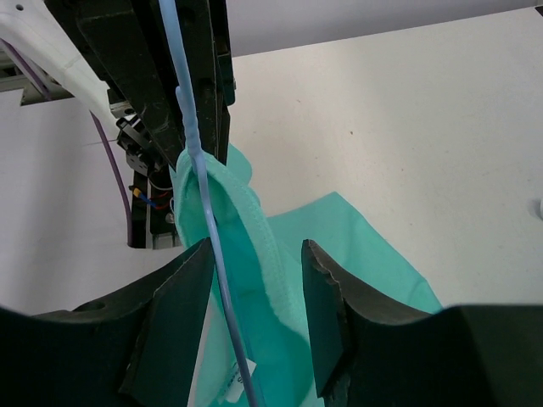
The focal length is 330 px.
[request] Which has the larger distance to the camera, pixel (x=526, y=187) or pixel (x=485, y=63)?
[reply] Pixel (x=485, y=63) is the farther one.
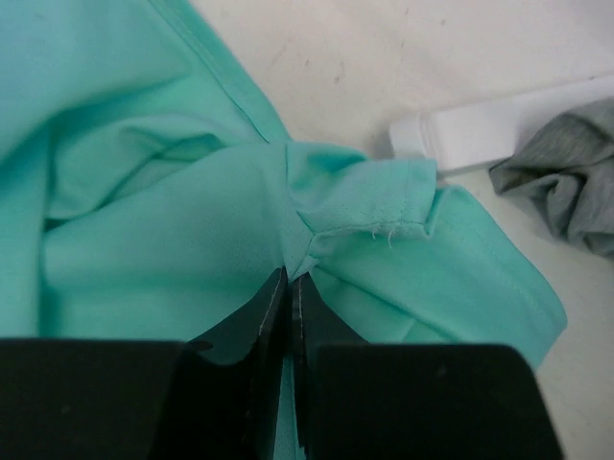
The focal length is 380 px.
[request] Which has the larger distance to the camera, pixel (x=318, y=191) or pixel (x=554, y=35)?
[reply] Pixel (x=554, y=35) is the farther one.
